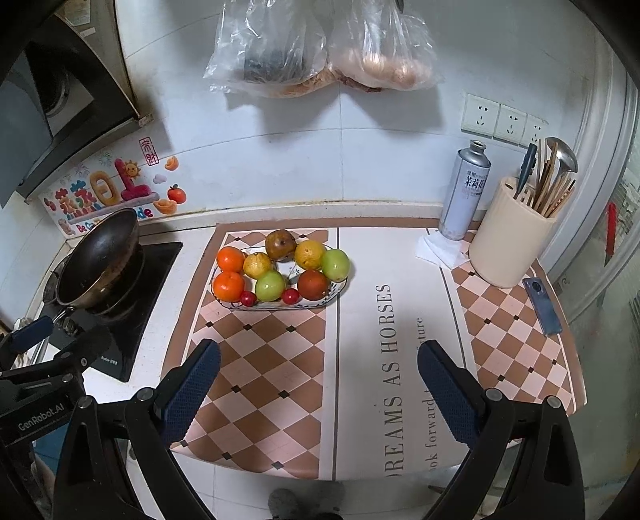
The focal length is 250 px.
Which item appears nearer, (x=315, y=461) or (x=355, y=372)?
(x=315, y=461)

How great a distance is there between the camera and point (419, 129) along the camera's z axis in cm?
41.6

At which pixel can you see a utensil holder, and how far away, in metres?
[510, 235], 0.353 metres

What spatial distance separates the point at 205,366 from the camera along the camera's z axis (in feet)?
0.312

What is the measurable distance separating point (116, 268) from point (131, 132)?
0.926 feet

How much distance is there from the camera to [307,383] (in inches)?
14.21

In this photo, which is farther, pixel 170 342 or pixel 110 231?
pixel 110 231

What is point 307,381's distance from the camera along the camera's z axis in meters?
0.363

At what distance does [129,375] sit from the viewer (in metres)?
0.362

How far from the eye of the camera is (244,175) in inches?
20.78

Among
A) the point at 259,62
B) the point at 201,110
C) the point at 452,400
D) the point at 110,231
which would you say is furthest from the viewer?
the point at 110,231

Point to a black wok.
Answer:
[98,259]

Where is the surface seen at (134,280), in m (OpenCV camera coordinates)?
(-0.426, 0.020, 0.454)

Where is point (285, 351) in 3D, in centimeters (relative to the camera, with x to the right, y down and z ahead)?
(-5.5, 13.5, 39.8)

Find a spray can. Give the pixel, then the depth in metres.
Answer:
(466, 191), 0.429 metres

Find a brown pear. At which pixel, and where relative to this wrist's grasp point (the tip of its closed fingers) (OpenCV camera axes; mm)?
[282, 245], offset (-69, -85, 329)

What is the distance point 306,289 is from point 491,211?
0.394 meters

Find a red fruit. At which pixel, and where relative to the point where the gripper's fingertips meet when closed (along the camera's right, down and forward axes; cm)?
[314, 285], offset (-0.8, -1.4, 28.7)

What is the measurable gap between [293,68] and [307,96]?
11.1 centimetres

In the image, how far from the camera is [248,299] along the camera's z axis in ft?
1.403

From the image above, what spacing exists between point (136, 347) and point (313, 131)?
58.6cm

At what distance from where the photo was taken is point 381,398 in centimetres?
33.5

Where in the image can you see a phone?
(543,306)
